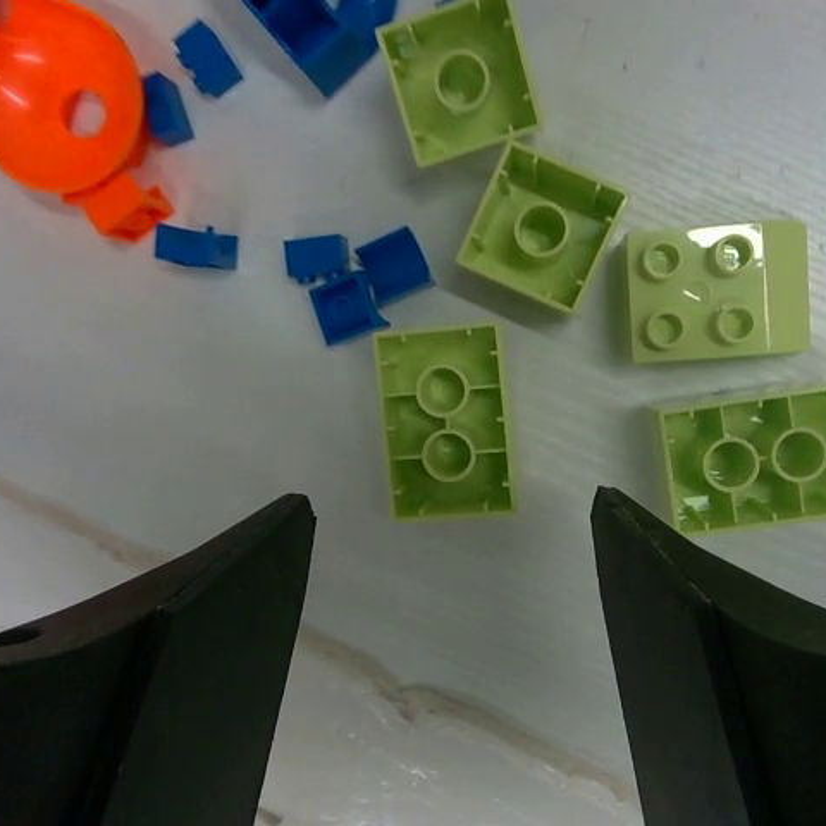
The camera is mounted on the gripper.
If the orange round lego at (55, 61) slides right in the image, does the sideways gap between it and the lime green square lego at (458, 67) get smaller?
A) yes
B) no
A)

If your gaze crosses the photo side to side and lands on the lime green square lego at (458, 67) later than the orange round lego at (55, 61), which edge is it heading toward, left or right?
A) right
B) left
A)

